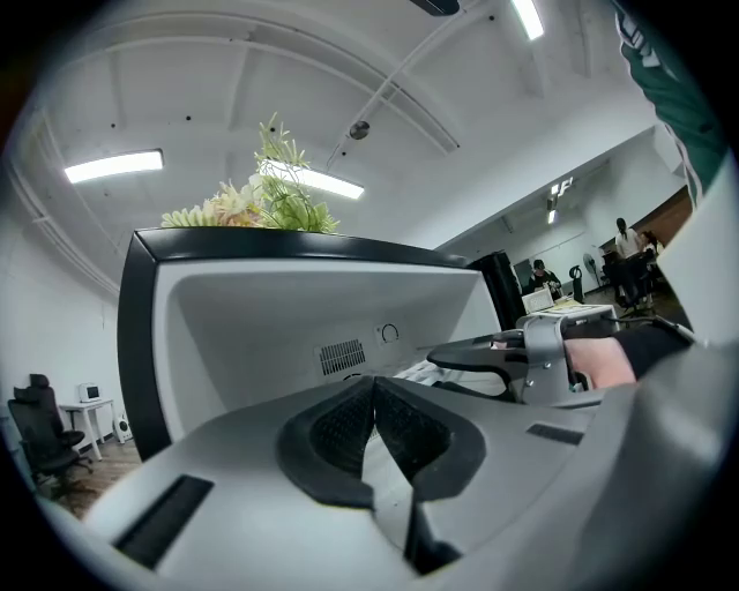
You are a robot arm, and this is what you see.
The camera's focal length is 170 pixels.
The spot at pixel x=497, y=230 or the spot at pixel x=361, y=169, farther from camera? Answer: spot at pixel x=497, y=230
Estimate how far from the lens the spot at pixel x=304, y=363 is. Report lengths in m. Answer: 0.26
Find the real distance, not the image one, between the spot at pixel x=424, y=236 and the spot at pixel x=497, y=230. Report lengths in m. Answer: 3.75
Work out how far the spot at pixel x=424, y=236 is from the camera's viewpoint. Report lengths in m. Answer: 2.80
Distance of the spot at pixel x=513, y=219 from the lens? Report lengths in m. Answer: 4.54
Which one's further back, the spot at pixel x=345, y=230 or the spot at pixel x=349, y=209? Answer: spot at pixel x=345, y=230
